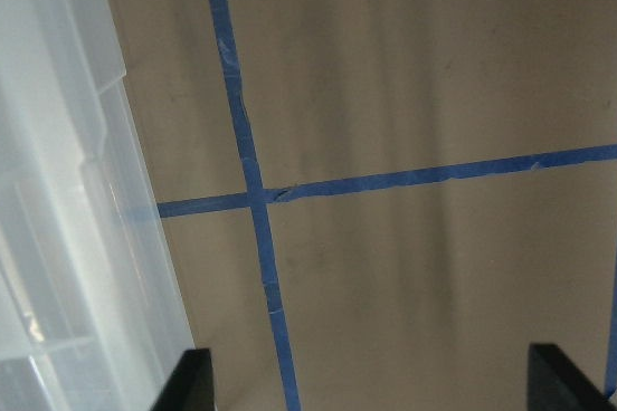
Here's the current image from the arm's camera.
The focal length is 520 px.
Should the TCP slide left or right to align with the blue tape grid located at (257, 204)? left
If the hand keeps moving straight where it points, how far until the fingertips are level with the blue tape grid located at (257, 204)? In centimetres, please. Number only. 16.9
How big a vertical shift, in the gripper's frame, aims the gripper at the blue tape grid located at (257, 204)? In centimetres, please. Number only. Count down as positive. -1.8
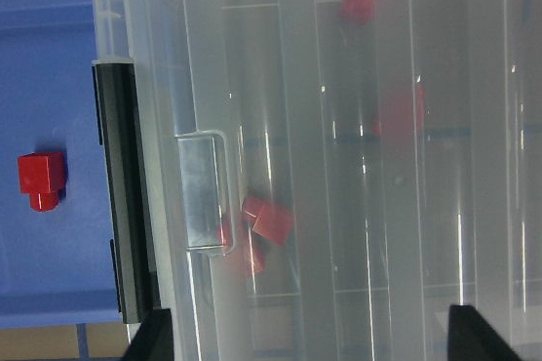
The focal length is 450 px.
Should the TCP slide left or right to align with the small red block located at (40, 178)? left
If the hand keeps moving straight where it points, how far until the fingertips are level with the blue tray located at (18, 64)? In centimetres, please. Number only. 31.2
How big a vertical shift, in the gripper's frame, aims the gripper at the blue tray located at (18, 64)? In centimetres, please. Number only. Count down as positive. -11.4
